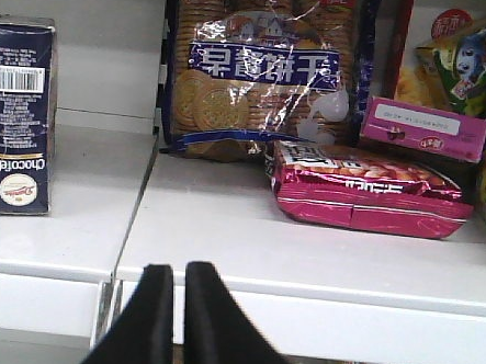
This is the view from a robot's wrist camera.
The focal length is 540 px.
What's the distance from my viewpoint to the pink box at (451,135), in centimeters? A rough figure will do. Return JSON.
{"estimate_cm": 41}

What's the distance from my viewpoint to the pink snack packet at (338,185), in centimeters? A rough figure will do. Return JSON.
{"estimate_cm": 36}

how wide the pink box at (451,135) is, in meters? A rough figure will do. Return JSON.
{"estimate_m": 0.03}

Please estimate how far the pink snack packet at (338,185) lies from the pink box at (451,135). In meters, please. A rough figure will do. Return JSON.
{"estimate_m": 0.11}

